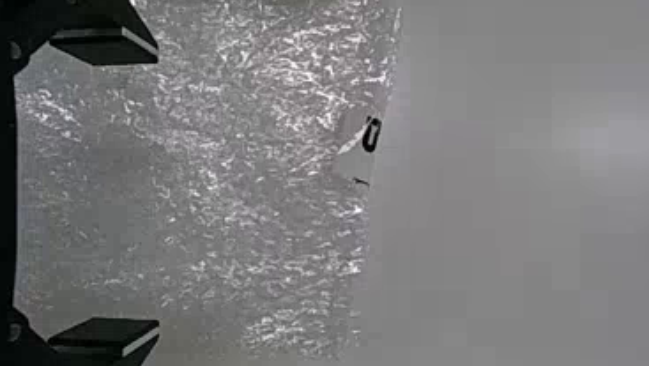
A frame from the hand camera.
[request] Check whether the distance from the camera to the bubble wrap at pixel (x=223, y=165) exceeds 36 centimetres.
[reply] no
[request] Work out how far point (x=437, y=144) is from the camera's viewpoint.
[reply] Around 29.1 centimetres.
[request] So how far away from us is point (x=331, y=335) in this picture?
[reply] Looks like 25.9 centimetres.
[request] What's the straight distance from the bubble wrap at pixel (x=223, y=165) over to point (x=239, y=147)?
[reply] About 1.5 centimetres.
[request] How far from the camera would you say point (x=239, y=147) is?
[reply] The camera is 24.2 centimetres from point (x=239, y=147).
[request] In terms of distance from the camera, does point (x=227, y=112) exceed point (x=545, y=191)?
[reply] no
